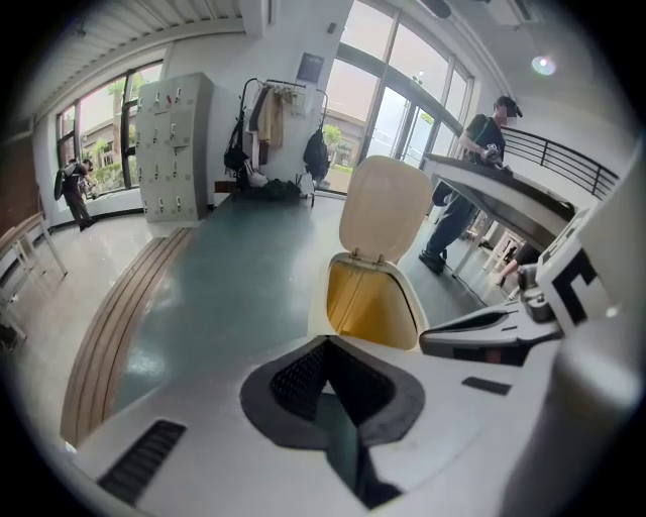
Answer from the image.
Could you estimate how far pixel [464, 237] is from the camera in centimetres? Just the number.

320.3

Give a pixel on the bin, and its distance along the optical axis in centimetres.

[370, 301], 44.7cm

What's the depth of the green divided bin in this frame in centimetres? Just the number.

Not in view

Quick one: depth of pixel [365, 206] in centimetres? Just the number.

30.6

